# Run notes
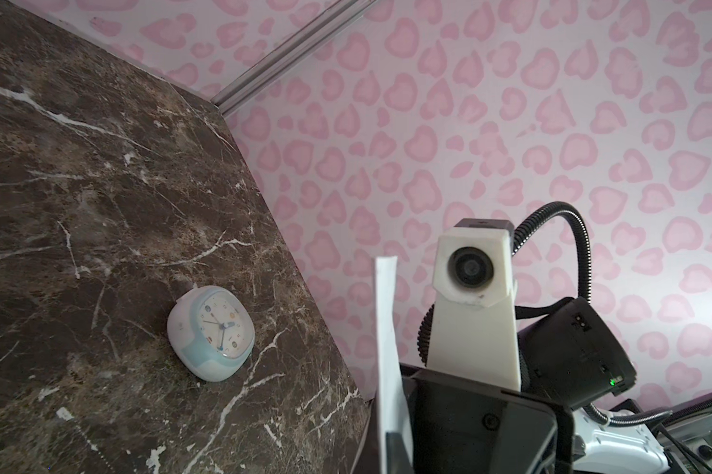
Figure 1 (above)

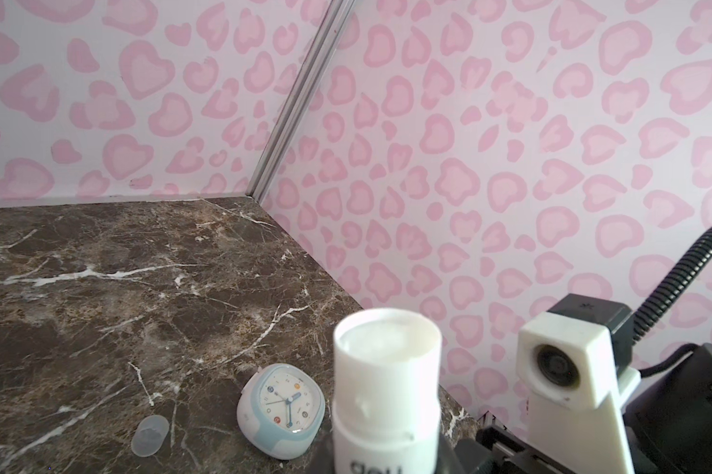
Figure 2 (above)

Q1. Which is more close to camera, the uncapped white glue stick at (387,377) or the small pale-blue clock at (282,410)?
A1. The uncapped white glue stick

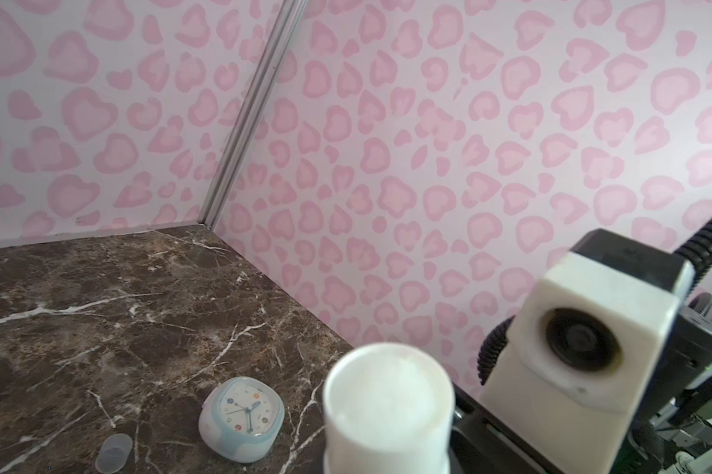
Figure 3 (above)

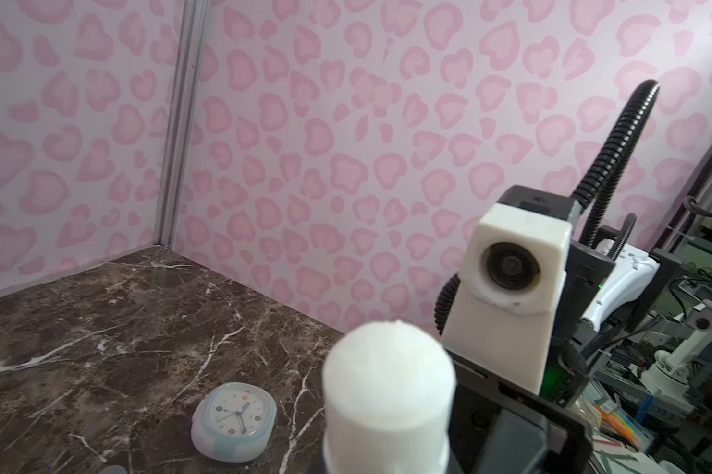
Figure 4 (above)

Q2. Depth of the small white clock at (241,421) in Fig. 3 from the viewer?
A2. 41.4 centimetres

